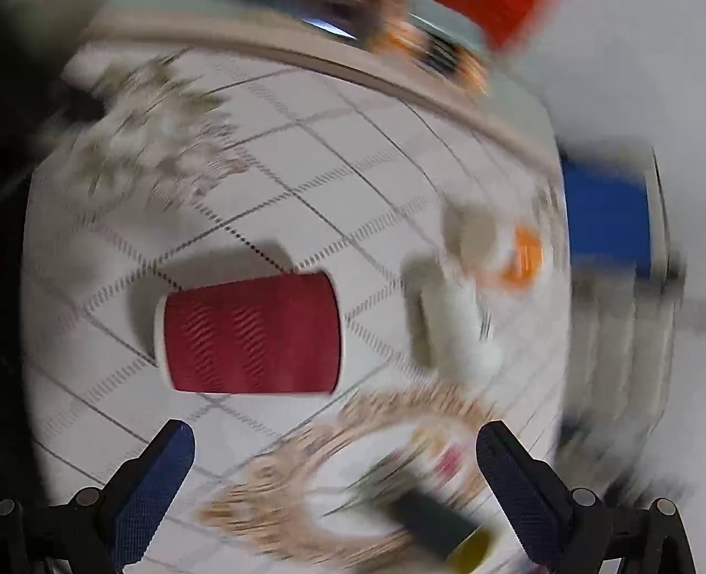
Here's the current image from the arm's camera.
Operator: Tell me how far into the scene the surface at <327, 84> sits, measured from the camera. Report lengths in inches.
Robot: 11.1 in
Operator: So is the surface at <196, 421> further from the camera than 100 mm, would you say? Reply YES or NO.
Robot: YES
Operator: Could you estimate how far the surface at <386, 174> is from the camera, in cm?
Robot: 31.2 cm
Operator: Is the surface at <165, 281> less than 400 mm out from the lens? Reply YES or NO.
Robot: YES
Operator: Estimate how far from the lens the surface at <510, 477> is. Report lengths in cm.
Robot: 8.1 cm
